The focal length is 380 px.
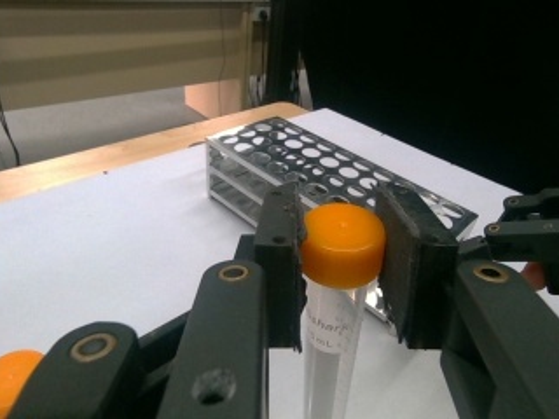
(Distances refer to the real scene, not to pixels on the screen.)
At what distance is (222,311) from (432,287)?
0.04 m

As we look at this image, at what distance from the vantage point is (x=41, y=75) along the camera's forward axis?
1.38 meters

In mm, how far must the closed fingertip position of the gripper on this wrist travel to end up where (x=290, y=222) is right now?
26

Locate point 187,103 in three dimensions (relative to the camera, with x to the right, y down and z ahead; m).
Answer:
(-0.570, -0.663, 2.404)

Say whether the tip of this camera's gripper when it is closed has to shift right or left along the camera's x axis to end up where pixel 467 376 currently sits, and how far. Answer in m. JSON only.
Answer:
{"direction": "right", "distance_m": 0.021}

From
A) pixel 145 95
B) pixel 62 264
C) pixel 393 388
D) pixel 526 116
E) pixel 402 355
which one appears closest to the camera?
pixel 393 388

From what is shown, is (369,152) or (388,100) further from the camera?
(388,100)

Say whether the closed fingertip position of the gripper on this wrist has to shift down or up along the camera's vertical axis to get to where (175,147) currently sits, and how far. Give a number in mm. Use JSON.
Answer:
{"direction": "up", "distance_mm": 92}

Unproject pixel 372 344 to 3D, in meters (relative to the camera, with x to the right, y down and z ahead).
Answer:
(0.072, 0.103, 0.286)

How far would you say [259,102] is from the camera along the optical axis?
1937mm

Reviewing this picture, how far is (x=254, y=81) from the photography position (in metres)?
1.88

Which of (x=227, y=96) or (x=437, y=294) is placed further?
(x=227, y=96)

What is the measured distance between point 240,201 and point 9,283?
0.660 feet

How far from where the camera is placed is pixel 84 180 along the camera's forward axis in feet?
1.42

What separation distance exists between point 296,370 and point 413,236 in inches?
8.44

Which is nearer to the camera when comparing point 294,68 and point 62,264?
point 62,264

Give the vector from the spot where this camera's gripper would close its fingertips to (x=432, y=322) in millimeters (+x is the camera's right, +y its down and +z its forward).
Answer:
(18, 23, -29)

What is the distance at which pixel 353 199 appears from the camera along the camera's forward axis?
31.2cm

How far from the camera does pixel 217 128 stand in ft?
2.04

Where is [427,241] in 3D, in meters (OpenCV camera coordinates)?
(0.031, 0.007, 0.077)

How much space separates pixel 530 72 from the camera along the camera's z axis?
3.009 feet

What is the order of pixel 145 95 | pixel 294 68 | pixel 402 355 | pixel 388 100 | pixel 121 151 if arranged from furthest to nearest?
pixel 145 95 > pixel 294 68 > pixel 388 100 > pixel 121 151 > pixel 402 355

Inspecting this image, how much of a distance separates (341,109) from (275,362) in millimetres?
1356

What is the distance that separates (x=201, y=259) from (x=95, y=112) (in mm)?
2184

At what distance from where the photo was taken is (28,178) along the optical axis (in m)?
0.46

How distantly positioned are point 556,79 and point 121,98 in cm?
228.1

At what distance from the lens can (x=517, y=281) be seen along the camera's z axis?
69 millimetres
